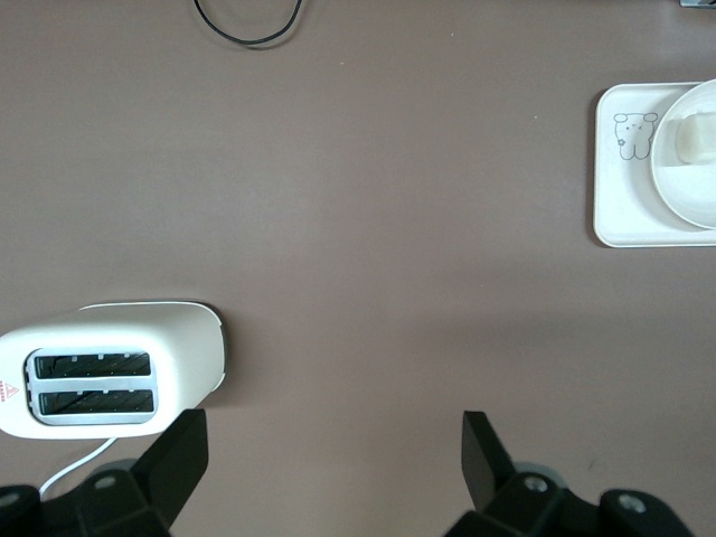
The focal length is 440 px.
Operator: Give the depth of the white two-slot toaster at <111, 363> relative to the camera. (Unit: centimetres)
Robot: 49.7 centimetres
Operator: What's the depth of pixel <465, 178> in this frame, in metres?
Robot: 0.607 metres
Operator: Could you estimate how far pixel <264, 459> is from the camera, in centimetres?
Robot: 64.3 centimetres
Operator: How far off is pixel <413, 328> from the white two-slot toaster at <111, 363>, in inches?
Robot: 15.2 inches
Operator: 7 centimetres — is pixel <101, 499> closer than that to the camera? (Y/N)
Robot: N
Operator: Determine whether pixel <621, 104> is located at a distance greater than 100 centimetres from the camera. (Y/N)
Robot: N
